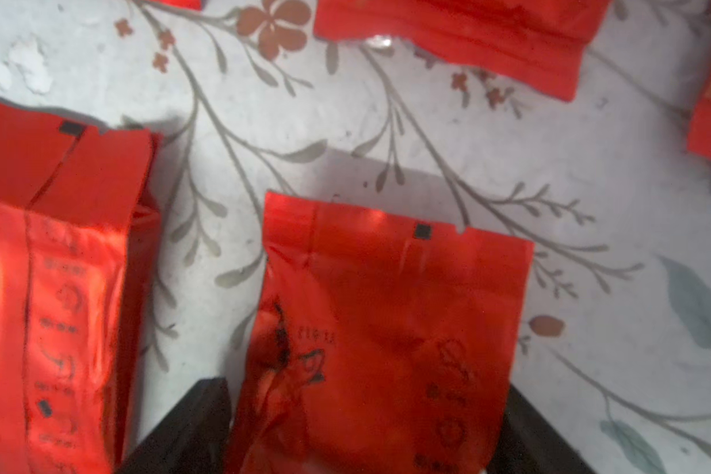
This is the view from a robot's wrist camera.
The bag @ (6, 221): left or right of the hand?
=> left
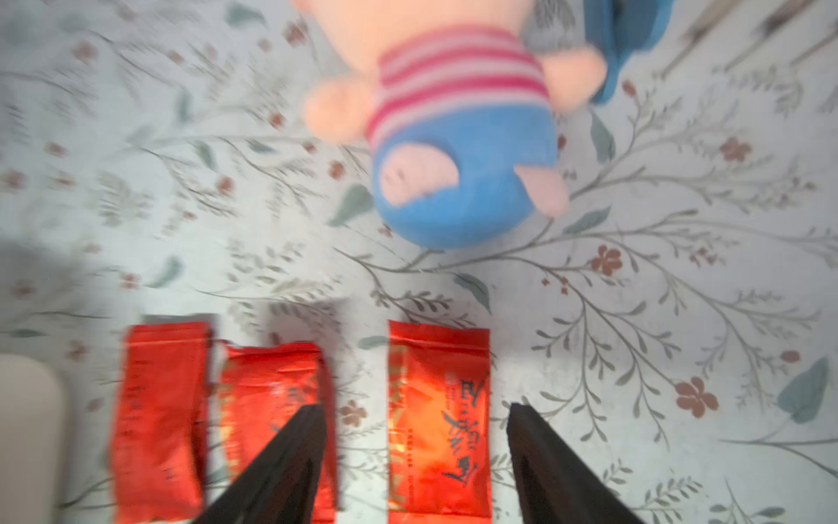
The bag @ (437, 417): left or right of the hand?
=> right
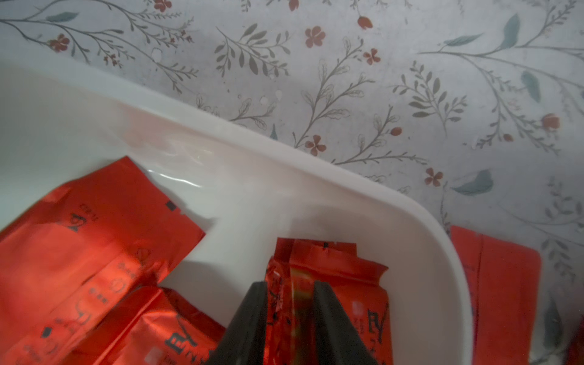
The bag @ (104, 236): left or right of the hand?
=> left
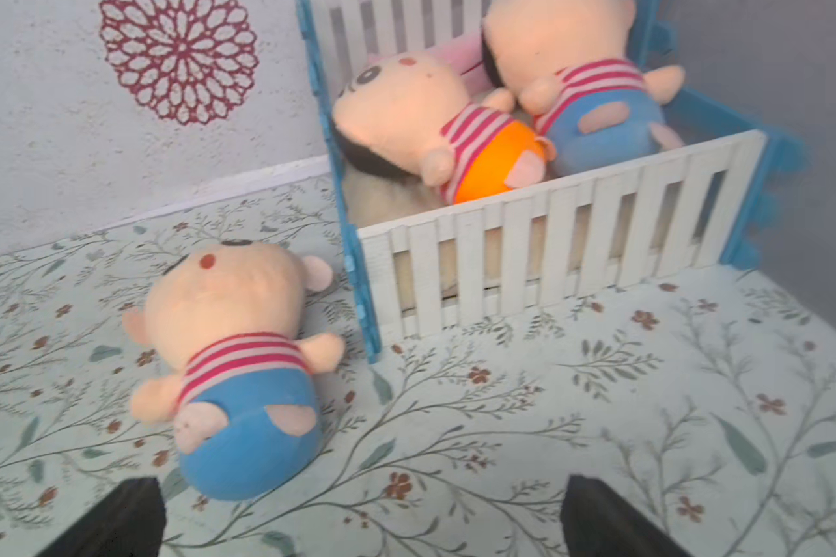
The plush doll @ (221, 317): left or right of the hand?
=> left
